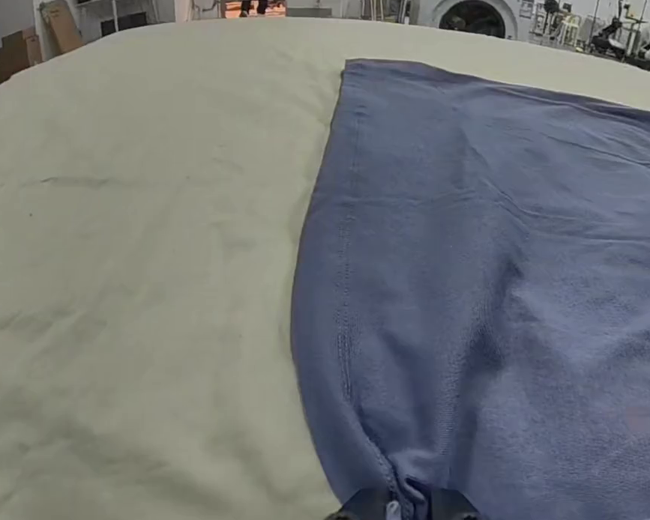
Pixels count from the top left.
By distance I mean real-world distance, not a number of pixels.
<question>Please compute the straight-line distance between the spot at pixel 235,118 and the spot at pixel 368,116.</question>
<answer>10.1 centimeters.</answer>
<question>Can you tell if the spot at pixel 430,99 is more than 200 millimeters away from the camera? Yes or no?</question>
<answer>Yes.</answer>
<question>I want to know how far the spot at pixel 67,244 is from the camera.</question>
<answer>18.4 centimeters.</answer>
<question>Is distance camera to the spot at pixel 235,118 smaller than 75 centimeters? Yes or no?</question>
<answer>Yes.</answer>
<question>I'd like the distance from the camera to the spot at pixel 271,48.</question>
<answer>58.4 centimeters.</answer>
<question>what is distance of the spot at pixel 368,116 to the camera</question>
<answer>31.1 centimeters.</answer>
